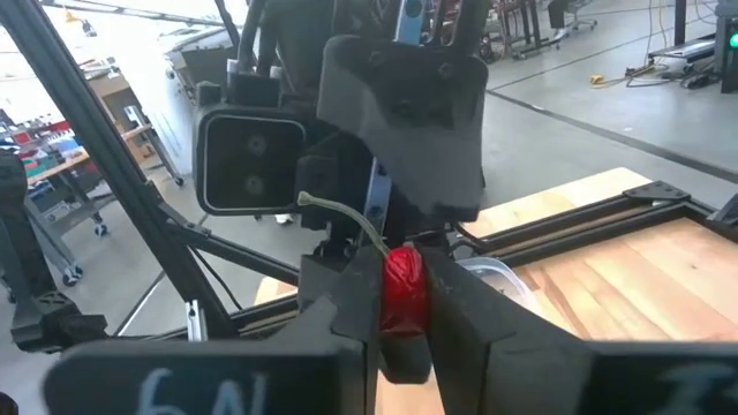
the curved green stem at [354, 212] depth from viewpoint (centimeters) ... 16.7
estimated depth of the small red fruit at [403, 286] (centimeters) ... 9.2
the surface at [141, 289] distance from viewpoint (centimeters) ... 289.4
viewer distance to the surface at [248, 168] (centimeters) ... 17.2
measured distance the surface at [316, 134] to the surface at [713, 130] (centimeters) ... 308.9
